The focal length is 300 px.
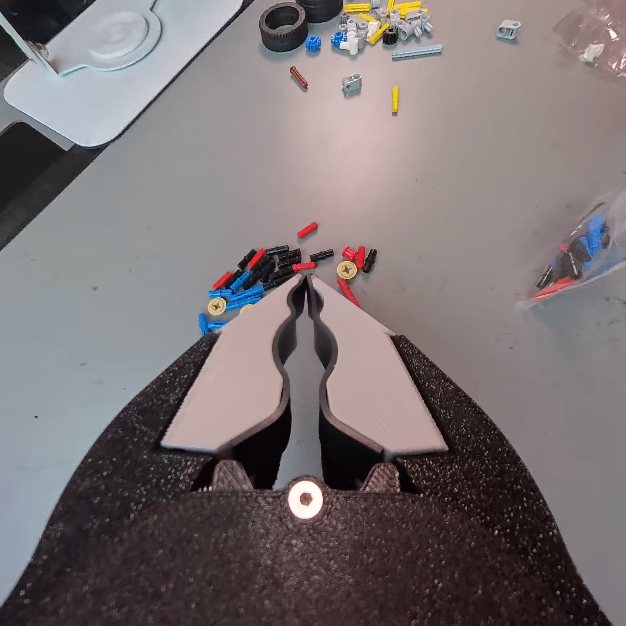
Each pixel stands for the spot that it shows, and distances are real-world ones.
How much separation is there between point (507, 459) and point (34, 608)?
0.08m

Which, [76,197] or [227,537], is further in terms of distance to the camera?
[76,197]

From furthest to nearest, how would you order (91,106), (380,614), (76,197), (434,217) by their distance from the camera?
(91,106)
(76,197)
(434,217)
(380,614)

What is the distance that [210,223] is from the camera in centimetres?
22.1

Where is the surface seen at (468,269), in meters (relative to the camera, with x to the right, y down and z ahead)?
(0.097, -0.027, 0.187)

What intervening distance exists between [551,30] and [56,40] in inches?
18.28

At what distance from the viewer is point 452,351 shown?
175 millimetres

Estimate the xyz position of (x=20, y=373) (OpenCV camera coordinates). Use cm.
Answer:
(-20.3, 4.1, 20.3)

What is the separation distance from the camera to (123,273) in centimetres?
21.7

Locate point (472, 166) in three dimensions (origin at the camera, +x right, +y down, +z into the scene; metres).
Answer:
(0.111, -0.103, 0.208)

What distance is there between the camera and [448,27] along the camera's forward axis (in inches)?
9.79

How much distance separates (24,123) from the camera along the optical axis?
10.94 inches

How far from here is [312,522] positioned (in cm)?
5.0

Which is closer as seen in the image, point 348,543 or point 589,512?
point 348,543

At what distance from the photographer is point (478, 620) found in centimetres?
4.0

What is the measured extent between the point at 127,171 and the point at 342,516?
296mm

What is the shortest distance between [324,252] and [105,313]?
0.16m

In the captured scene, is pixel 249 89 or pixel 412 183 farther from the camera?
pixel 249 89

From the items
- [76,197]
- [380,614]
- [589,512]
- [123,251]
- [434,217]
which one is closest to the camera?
[380,614]

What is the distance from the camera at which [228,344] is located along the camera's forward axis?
9.2 centimetres

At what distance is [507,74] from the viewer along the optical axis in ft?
0.74

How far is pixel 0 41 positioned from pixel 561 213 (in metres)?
2.63

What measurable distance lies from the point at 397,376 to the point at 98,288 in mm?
228
